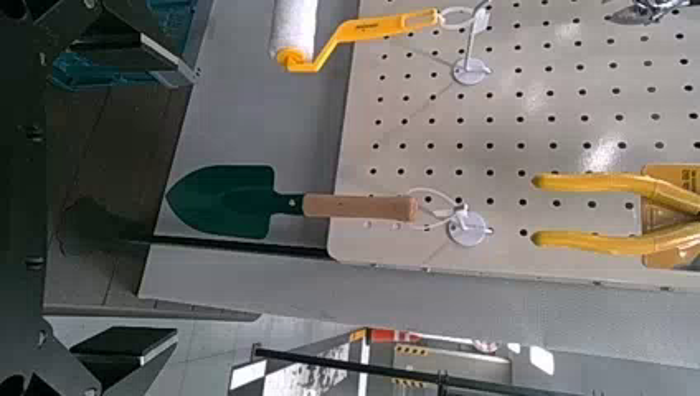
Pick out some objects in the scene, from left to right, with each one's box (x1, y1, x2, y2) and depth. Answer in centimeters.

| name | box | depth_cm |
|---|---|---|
| teal plastic crate | [50, 0, 196, 91] | 34.2 |
| green garden trowel | [167, 165, 418, 239] | 29.6 |
| yellow paint roller | [269, 0, 439, 73] | 32.5 |
| white pegboard | [329, 0, 700, 289] | 35.3 |
| yellow handled pliers | [532, 173, 700, 256] | 22.7 |

